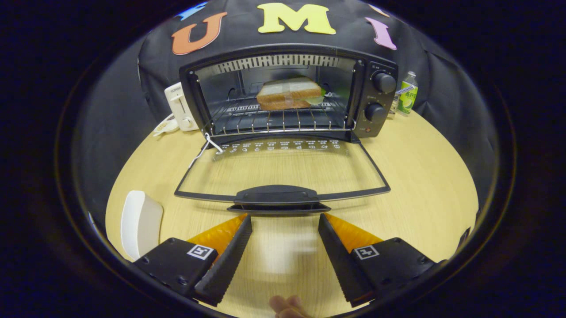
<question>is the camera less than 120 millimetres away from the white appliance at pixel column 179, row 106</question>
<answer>No.</answer>
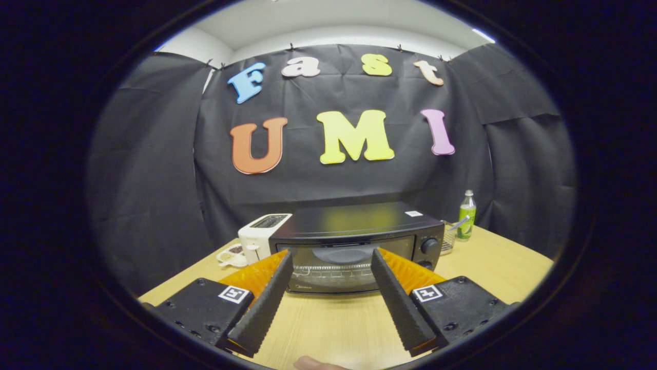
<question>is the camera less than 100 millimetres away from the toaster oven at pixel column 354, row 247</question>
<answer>No.</answer>
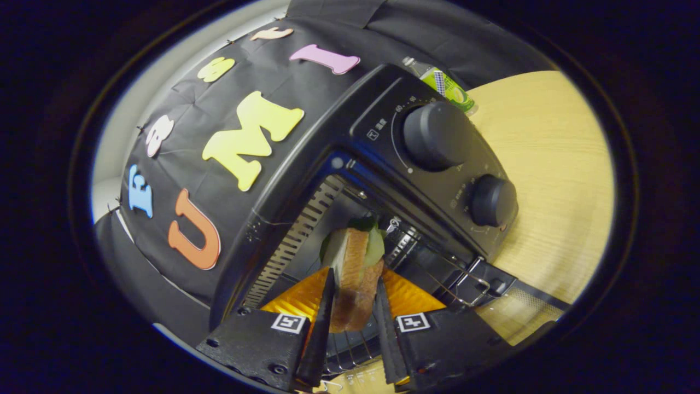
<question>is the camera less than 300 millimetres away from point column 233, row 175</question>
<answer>No.</answer>
